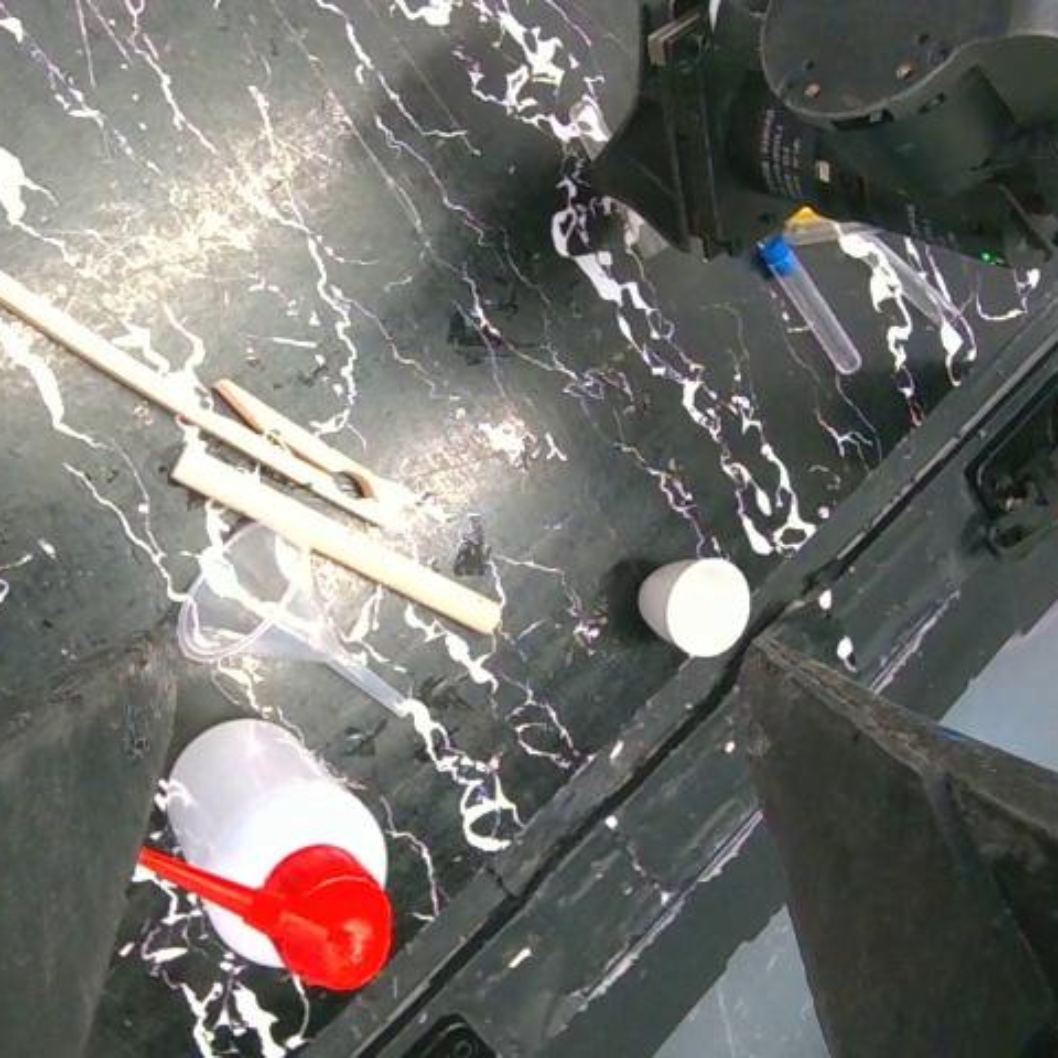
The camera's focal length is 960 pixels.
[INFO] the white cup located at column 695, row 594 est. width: 4.9 centimetres
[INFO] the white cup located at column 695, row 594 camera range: 43.3 centimetres
